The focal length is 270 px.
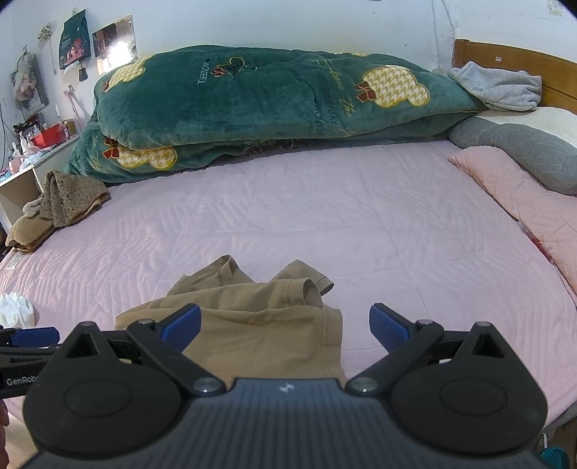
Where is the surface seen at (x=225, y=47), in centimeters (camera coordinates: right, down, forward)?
(-26.7, -87.0, 92.8)

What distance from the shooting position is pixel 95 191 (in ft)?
2.21

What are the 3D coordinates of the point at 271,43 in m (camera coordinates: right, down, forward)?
(-0.075, -0.987, 1.042)

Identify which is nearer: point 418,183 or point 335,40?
point 418,183

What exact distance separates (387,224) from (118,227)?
606 millimetres

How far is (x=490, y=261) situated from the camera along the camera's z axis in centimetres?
36.7

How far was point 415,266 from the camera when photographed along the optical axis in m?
0.38

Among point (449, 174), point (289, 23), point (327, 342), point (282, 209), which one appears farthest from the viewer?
point (289, 23)

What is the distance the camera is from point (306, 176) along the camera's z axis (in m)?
0.66

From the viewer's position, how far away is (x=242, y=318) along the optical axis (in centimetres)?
26.9

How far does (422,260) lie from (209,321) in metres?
0.33

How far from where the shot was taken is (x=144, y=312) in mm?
290

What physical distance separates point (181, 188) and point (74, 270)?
0.36m

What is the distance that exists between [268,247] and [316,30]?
1.22 meters

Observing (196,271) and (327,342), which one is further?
(196,271)

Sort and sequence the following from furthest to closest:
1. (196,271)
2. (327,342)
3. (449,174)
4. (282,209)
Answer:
(449,174)
(282,209)
(196,271)
(327,342)

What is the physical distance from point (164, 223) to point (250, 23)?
1118mm

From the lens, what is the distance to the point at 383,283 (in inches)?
14.39

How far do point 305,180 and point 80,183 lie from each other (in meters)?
0.72

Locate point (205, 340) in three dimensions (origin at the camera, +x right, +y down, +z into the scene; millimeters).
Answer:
(-88, 104, 267)

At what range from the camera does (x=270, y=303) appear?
0.885 ft

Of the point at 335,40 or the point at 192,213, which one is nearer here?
the point at 192,213

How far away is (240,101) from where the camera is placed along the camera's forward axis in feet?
2.22
